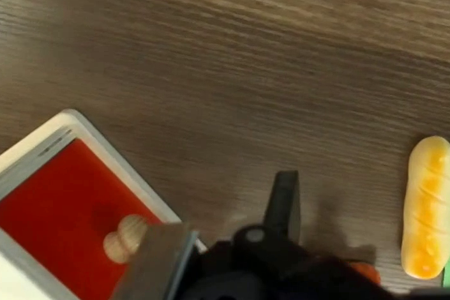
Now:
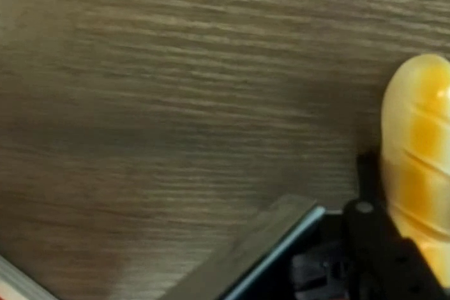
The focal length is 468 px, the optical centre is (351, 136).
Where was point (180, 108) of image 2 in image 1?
[283, 150]
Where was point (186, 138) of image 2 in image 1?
[284, 166]
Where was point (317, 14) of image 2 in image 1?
[367, 112]
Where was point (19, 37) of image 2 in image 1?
[205, 105]
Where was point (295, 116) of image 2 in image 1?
[346, 162]
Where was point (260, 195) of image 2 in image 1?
[319, 200]
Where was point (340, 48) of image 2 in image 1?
[376, 130]
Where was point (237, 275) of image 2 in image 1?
on the gripper
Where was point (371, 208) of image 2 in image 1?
on the gripper
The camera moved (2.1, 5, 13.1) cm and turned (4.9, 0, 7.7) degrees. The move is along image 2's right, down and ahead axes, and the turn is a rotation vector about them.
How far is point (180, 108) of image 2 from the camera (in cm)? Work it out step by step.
Match in image 1: (283, 150)
Lens distortion: small
Corrected for the turn = (283, 150) rotated by (-4.9, 0, -7.7) degrees = (288, 199)
Shift in x = 288 - 180 = 108 px
Pixels from centre = 288 - 351 = -63 px
Depth = (focal length * move right - pixels from centre * move ahead) / shift = (468 * 2.1 - (-63) * 13.1) / 108 = (982.8 - (-825.3)) / 108 = 1808.1 / 108 = 16.7 cm
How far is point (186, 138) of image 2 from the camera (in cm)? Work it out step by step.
Match in image 1: (284, 166)
Lens distortion: small
Corrected for the turn = (284, 166) rotated by (-4.9, 0, -7.7) degrees = (291, 215)
Shift in x = 291 - 186 = 105 px
Pixels from centre = 291 - 351 = -60 px
Depth = (focal length * move right - pixels from centre * move ahead) / shift = (468 * 2.1 - (-60) * 13.1) / 105 = (982.8 - (-786)) / 105 = 1768.8 / 105 = 16.8 cm
